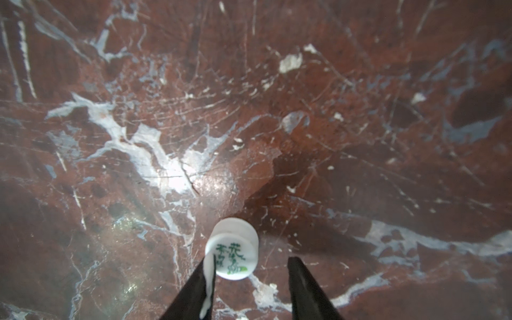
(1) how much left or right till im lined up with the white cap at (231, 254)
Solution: 0.010 metres to the left
